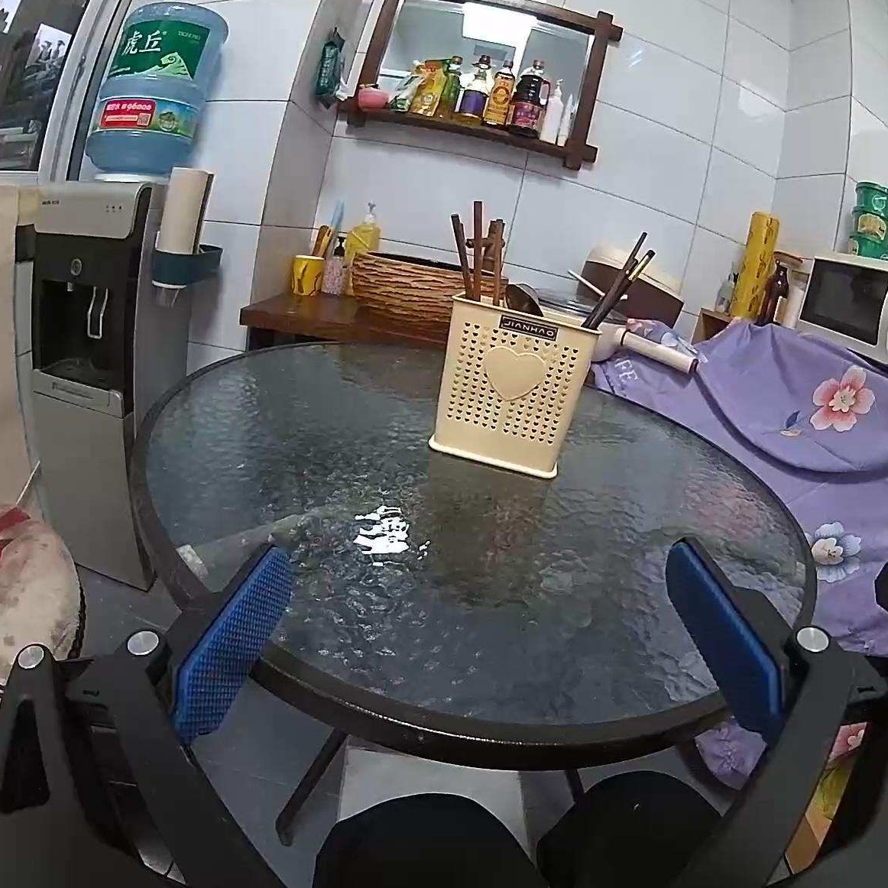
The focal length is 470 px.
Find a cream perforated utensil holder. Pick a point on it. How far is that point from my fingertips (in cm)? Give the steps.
Where the fingertips would meet: pixel (479, 531), depth ≈ 13.1 cm
Cream perforated utensil holder: pixel (513, 389), depth ≈ 44.4 cm
Forward = object depth - fingertip depth = 44.4 - 13.1 = 31.3 cm
Right of the fingertips ≈ 3.1 cm
Down from the fingertips ≈ -5.3 cm
Distance = √(forward² + right² + down²) = √(31.3² + 3.1² + (-5.3)²) = 31.9 cm
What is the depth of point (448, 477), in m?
0.434
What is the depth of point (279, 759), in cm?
63.9
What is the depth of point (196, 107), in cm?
71.6
